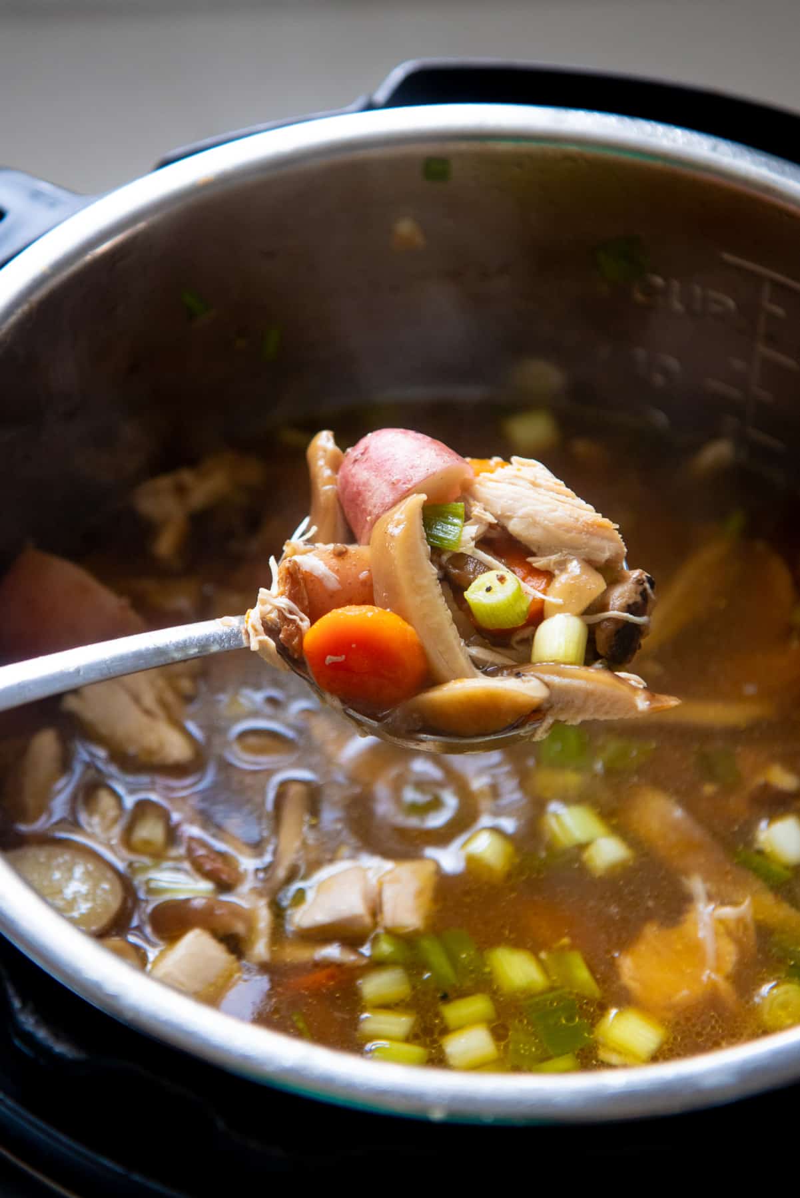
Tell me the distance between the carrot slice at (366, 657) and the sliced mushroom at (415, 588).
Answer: 18 millimetres
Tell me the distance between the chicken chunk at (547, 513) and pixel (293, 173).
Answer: 125 millimetres
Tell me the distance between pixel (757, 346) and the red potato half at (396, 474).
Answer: 139 millimetres
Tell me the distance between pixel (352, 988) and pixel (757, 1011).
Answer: 95 millimetres
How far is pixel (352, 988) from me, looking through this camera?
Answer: 404 millimetres
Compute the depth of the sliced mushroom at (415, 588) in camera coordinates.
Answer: 369 millimetres
